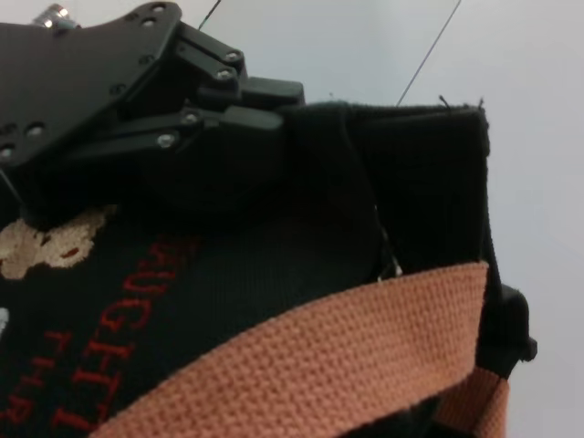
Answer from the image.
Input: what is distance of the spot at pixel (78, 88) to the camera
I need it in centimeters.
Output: approximately 14.7 cm
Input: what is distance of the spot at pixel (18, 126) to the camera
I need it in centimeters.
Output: approximately 13.8 cm
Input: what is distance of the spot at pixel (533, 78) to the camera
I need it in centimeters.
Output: approximately 58.7 cm
